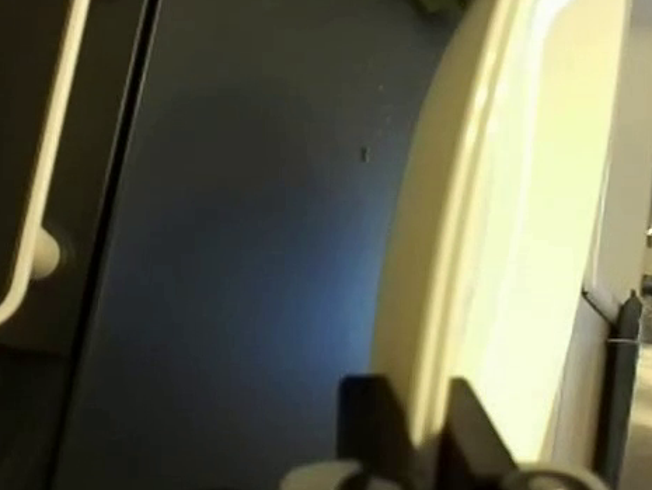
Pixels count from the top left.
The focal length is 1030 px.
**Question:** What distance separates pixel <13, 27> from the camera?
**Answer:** Approximately 0.21 metres.

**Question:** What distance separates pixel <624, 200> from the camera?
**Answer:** Approximately 1.72 metres.

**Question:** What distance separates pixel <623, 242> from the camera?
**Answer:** Approximately 1.71 metres.

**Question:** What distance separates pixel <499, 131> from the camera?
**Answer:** Approximately 0.17 metres.

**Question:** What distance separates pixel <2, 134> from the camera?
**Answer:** Approximately 0.21 metres.

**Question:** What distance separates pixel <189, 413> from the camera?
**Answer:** Approximately 0.27 metres.

